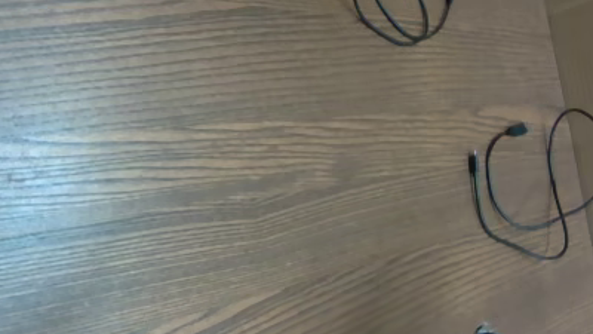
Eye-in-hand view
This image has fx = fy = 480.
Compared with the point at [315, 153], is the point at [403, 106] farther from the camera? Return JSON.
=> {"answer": true}
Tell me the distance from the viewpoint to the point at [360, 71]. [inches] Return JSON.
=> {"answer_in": 22.7}
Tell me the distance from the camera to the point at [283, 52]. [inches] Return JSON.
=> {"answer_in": 20.1}
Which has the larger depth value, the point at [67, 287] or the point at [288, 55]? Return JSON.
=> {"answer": "point at [288, 55]"}
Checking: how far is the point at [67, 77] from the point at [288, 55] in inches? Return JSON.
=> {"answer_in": 9.1}
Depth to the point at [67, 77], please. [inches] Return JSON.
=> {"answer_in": 14.5}
